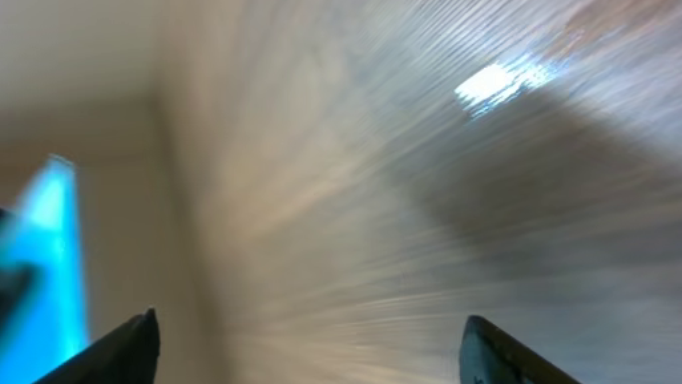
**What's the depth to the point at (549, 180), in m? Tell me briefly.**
From the lens, the point at (549, 180) is about 0.179m away.

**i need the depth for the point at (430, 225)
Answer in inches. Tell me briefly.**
The camera sees the point at (430, 225) at a depth of 9.6in.

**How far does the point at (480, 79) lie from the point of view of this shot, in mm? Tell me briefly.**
Along the camera's viewing axis, the point at (480, 79) is 194mm out.

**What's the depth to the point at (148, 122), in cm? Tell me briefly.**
The point at (148, 122) appears at a camera distance of 83.2cm.

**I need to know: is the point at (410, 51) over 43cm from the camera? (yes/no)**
No.

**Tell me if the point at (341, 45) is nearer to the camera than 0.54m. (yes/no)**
Yes.

